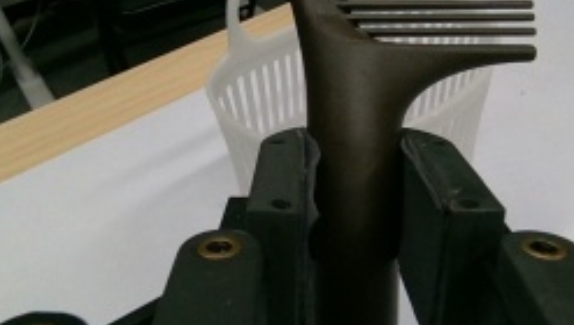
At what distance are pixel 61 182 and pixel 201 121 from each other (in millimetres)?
95

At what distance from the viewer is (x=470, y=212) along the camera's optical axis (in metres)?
0.073

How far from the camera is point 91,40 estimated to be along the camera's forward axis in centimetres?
178.9

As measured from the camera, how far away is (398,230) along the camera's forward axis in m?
0.098

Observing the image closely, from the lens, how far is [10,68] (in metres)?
1.672

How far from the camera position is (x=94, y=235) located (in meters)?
0.284

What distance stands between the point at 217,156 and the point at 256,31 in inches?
7.56

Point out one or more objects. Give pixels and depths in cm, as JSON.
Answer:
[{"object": "handle", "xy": [354, 230], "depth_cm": 9.6}]

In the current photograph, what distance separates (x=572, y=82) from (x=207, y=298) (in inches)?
14.32

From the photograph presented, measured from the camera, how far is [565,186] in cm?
27.6

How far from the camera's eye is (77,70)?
1657 mm

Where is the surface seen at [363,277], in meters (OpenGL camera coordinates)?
(0.015, -0.022, -0.096)

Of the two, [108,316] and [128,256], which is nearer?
[108,316]

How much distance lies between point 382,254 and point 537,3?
0.426 meters

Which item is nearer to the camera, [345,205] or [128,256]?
[345,205]

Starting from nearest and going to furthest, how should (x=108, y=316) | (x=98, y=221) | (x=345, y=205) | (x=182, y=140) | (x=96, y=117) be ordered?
(x=345, y=205)
(x=108, y=316)
(x=98, y=221)
(x=182, y=140)
(x=96, y=117)

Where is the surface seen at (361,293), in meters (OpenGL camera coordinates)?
(0.014, -0.025, -0.096)

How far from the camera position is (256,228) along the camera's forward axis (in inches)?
3.00
